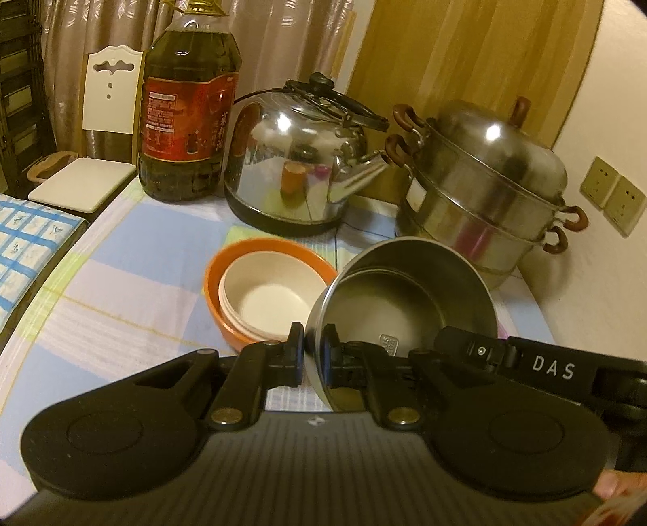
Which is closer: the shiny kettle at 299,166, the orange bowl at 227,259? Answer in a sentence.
The orange bowl is closer to the camera.
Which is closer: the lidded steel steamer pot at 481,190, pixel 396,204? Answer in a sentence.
The lidded steel steamer pot at 481,190 is closer to the camera.
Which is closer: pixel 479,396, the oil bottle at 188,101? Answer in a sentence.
Pixel 479,396 is closer to the camera.
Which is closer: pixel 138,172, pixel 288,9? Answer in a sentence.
Pixel 138,172 is closer to the camera.
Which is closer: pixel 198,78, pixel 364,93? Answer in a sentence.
Pixel 198,78 is closer to the camera.
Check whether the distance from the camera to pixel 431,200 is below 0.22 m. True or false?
False.
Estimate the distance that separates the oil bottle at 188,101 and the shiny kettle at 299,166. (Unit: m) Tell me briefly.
approx 0.192 m
